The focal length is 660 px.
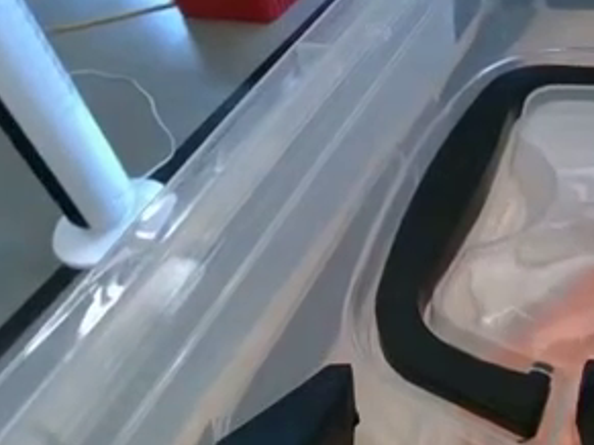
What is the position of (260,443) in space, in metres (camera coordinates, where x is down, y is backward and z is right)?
(0.026, -0.075, -0.004)

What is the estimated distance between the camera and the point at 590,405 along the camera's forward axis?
9.0cm

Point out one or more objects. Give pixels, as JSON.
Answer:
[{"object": "black handle", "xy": [443, 260]}]

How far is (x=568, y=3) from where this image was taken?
0.41 meters

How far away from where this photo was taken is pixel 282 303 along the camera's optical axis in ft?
1.02

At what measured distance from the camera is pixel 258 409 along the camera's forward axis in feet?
0.91

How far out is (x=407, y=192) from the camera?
337mm

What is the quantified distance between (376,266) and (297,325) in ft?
0.15

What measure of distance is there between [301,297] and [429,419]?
0.312 ft

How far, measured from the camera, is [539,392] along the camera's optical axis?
212mm

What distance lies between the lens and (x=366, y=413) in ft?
0.83

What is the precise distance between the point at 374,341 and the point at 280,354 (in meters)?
0.04

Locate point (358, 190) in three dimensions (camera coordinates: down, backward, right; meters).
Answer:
(-0.016, -0.350, 0.033)

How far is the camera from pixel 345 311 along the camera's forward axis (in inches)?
11.68
